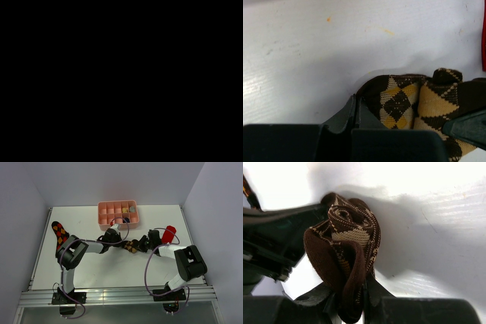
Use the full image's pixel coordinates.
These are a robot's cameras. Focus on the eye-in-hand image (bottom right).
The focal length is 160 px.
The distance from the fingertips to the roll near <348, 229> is 5.2 centimeters.
